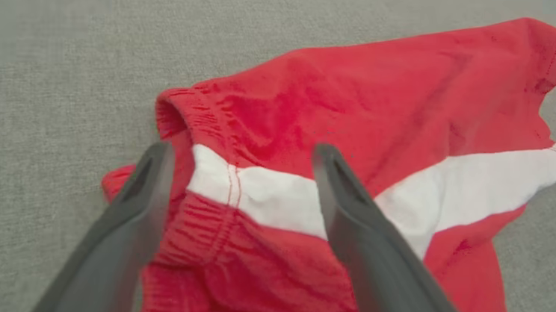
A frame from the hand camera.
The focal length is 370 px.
1. What's the distance to the surface at 80,7 from the camera position?
23.3 cm.
2. What's the distance to the surface at 136,0 from the camera position?
25.3 cm.
3. What's the distance to the surface at 330,163 from the camera position?
9.7 cm.
